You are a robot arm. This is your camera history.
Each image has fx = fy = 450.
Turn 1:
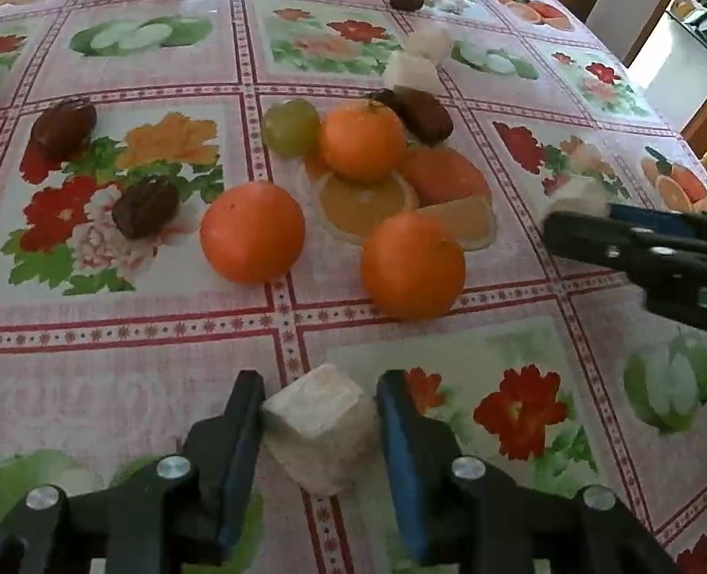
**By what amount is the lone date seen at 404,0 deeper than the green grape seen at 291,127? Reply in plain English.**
Around 0.119 m deeper.

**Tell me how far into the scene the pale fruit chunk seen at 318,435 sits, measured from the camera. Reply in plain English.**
Somewhere near 0.098 m.

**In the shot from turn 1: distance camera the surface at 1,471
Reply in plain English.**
Depth: 0.092 m.

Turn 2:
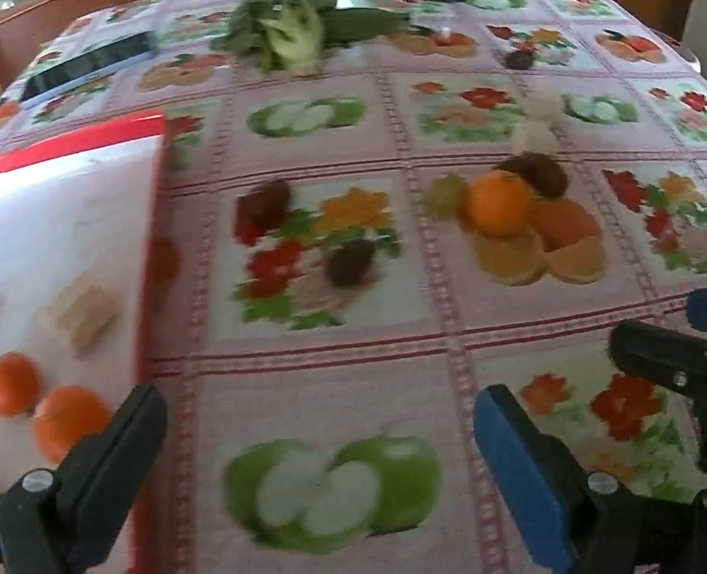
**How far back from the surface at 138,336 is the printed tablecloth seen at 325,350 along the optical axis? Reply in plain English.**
0.030 m more distance.

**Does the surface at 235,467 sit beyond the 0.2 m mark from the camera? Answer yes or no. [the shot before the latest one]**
no

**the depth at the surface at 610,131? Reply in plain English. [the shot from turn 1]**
Its depth is about 0.278 m.

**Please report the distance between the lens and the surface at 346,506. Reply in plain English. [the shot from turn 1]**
Approximately 0.118 m.

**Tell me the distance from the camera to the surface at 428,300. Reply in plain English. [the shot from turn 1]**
Roughly 0.139 m.

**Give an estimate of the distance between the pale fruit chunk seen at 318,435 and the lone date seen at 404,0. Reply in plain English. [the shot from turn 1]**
Best guess: 0.321 m.

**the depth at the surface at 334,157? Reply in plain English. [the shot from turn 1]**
Close to 0.170 m.

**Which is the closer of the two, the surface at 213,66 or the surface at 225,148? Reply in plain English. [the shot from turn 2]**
The surface at 225,148 is closer to the camera.

